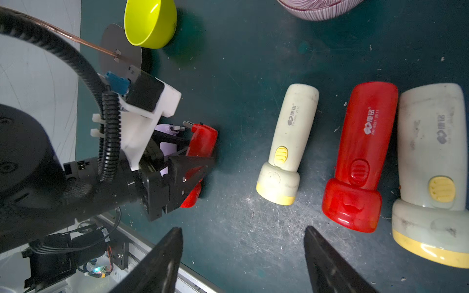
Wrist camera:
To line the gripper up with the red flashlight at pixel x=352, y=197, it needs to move 0.096 metres right.
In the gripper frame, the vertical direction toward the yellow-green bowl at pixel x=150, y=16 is up.
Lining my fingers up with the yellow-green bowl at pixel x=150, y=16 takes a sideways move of 0.187 metres left.
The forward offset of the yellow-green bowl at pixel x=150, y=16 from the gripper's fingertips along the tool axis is 0.341 metres.
